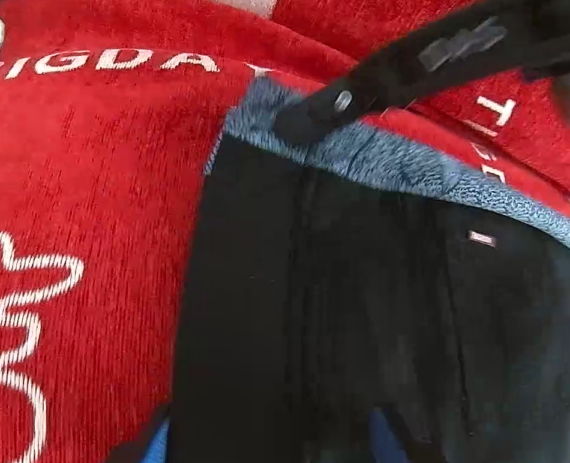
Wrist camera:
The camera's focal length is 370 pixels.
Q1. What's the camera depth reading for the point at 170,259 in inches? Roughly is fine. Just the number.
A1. 5

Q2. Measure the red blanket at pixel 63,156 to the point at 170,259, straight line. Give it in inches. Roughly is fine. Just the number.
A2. 3

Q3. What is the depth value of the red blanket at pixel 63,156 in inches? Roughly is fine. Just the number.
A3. 6

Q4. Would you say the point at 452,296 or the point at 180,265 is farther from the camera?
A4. point at 452,296

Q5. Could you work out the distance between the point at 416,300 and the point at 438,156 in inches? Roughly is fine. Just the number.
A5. 3

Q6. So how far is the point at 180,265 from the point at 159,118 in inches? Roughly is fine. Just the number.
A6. 3

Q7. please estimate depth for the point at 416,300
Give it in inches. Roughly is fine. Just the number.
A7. 6

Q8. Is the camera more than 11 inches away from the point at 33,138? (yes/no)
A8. No

